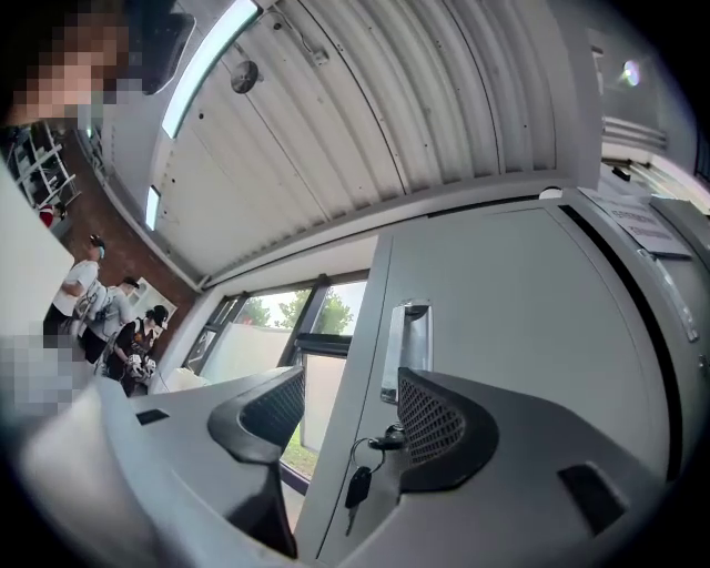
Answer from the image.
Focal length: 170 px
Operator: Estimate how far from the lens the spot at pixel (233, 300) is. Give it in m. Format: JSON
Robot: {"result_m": 2.68}
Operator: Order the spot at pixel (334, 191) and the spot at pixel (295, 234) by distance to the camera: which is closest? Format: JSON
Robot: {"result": "spot at pixel (334, 191)"}
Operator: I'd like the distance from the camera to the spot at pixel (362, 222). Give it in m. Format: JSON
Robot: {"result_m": 1.25}
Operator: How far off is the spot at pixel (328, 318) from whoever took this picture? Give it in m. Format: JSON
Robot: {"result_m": 1.35}
